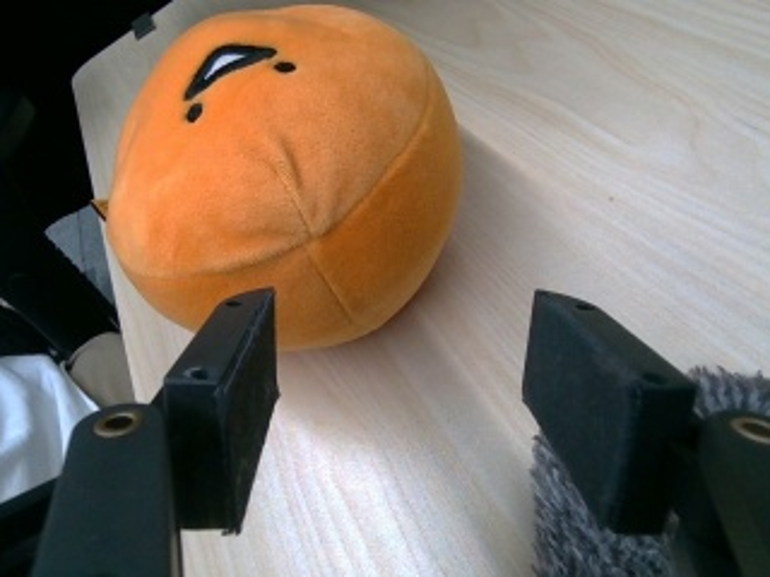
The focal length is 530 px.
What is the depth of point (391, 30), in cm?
16.3
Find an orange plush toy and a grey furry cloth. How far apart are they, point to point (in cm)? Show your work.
Orange plush toy: at (289, 171), depth ≈ 12.9 cm
Grey furry cloth: at (578, 549), depth ≈ 12.4 cm
Gap in the image plane ≈ 11.5 cm
Depth gap = 12.9 − 12.4 = 0.5 cm
Total distance = √(gap in the image plane² + depth gap²) = √(11.5² + 0.5²) = 11.5 cm
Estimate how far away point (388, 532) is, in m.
0.16
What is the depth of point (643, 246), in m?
0.18
